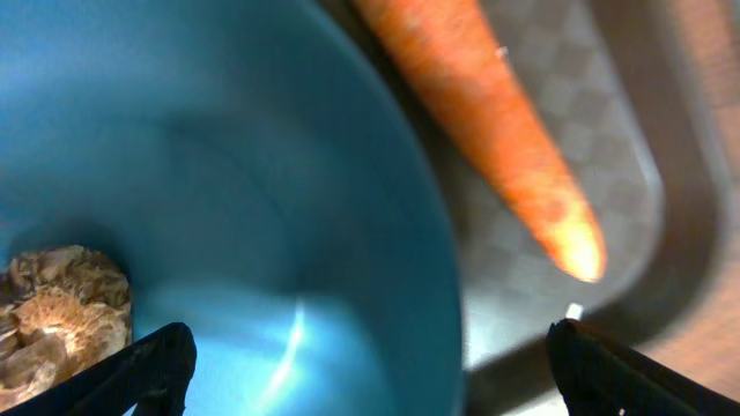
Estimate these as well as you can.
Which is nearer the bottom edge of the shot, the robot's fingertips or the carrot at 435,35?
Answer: The robot's fingertips are nearer the bottom of the shot than the carrot at 435,35.
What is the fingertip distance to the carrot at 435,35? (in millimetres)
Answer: It measures 83mm.
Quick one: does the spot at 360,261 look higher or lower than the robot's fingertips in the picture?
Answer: The spot at 360,261 is higher in the picture.
